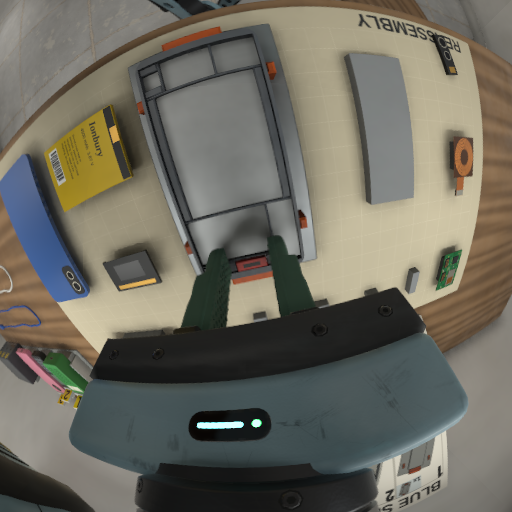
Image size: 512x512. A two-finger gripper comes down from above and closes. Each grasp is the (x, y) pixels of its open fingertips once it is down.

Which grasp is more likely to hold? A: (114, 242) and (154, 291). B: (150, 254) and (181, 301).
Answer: A

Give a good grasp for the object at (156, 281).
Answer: [[120, 241], [147, 290]]

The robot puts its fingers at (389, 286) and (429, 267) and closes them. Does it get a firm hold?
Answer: Yes

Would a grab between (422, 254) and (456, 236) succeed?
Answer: No

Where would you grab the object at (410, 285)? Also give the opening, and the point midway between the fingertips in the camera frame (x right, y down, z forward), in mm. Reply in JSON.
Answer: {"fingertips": [[399, 282], [420, 275]], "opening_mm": 33, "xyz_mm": [175, 26, 206]}

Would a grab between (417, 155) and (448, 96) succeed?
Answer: No

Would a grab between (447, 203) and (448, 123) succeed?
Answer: Yes

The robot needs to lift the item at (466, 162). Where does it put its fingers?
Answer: [[433, 177], [476, 138]]

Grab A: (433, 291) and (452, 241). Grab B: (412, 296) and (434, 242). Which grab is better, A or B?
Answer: A

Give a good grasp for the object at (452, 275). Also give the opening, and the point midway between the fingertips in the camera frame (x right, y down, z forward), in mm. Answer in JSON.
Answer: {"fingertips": [[423, 281], [463, 256]], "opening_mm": 75, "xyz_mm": [233, 15, 201]}

